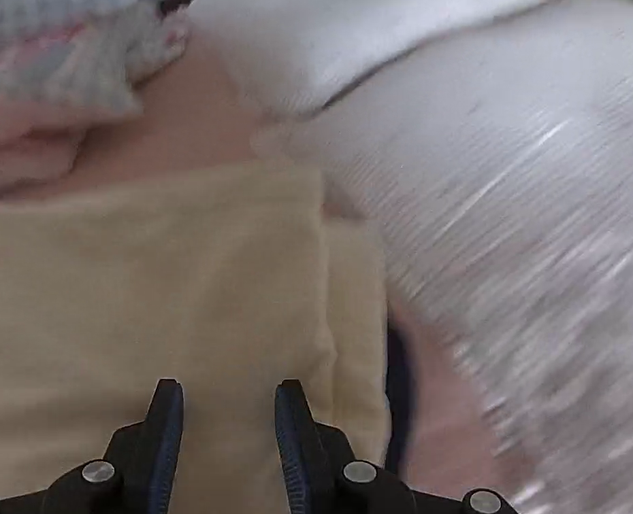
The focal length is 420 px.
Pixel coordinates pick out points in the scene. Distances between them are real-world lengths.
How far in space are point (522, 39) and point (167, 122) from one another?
16.09 inches

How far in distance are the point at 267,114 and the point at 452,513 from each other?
1.316 feet

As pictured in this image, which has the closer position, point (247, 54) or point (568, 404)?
point (568, 404)

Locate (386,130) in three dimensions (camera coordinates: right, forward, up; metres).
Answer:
(0.056, 0.307, 0.095)

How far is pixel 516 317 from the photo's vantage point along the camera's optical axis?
196mm

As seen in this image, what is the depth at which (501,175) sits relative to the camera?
25.0 cm

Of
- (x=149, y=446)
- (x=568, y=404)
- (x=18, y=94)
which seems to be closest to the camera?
(x=149, y=446)

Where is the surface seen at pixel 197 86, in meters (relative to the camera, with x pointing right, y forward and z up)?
(-0.148, 0.505, 0.227)

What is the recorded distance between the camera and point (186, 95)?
48.9cm

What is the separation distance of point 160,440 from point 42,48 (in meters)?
0.462

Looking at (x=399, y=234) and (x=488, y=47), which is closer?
(x=399, y=234)

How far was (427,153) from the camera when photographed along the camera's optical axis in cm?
27.7

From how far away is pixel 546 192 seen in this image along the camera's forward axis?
23.5 cm

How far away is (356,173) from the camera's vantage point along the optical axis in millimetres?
294

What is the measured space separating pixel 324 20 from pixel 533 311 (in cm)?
40.9

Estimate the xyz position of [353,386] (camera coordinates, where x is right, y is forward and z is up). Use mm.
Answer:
(13, 127, -40)

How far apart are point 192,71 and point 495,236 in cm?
49.3

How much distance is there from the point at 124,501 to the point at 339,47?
428 mm

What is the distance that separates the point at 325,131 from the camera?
347mm

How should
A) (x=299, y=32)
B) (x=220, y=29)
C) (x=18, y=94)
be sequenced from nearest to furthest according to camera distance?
(x=18, y=94)
(x=299, y=32)
(x=220, y=29)

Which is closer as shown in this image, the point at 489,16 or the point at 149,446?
the point at 149,446

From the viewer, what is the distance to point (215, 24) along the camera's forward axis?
61.4cm

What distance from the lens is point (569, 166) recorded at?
0.244 m
